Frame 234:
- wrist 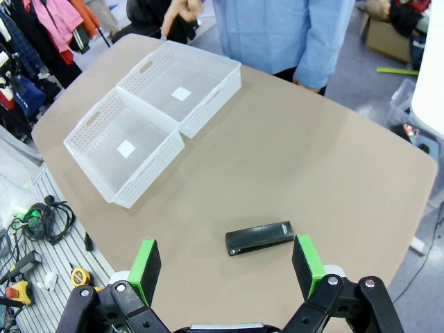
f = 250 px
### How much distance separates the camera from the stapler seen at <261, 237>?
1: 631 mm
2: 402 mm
2

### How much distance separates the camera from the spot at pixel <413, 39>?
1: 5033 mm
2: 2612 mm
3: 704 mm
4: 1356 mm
4

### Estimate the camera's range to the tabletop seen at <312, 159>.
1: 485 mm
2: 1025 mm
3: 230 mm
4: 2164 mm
1

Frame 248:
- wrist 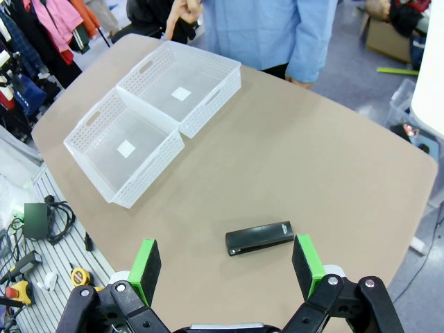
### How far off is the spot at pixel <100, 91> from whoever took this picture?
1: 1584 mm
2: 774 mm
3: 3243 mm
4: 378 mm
2

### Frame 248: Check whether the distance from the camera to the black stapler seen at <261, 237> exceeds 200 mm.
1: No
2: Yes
2

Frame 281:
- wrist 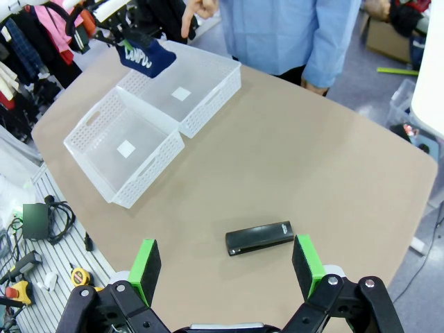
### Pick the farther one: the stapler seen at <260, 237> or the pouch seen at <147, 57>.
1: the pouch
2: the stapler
1

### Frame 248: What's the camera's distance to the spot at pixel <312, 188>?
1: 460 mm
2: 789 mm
1

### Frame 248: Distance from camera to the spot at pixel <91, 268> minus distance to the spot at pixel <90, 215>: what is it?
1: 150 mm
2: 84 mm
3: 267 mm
2

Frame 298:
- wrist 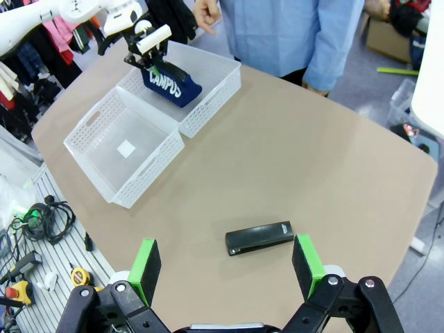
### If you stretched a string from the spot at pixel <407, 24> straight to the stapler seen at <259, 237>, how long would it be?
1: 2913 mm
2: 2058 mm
2

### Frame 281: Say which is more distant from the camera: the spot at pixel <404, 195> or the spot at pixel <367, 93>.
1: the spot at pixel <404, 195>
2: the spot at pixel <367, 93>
2

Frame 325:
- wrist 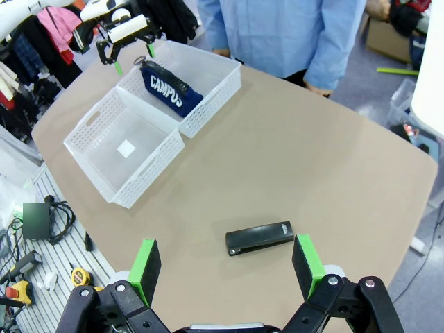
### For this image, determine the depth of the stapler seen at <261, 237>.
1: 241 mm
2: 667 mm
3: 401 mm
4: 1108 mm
3

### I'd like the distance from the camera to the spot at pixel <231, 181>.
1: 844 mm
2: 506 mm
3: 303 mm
2

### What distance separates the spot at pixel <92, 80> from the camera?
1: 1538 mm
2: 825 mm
2

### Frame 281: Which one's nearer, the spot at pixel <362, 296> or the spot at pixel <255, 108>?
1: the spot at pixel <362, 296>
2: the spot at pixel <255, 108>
1

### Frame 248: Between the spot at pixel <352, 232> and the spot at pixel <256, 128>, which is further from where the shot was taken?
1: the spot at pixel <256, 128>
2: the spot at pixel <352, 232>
1

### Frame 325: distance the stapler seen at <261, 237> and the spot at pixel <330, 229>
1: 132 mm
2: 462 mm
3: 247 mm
1

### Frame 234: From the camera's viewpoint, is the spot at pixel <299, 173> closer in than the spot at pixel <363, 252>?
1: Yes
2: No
2

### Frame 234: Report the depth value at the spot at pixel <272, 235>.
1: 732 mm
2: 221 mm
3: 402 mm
3

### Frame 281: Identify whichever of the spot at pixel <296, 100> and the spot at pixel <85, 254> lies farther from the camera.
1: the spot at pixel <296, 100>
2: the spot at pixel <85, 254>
2

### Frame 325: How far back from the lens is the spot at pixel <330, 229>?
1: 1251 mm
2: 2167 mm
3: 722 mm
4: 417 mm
4

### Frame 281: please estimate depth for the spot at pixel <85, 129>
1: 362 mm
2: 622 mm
2

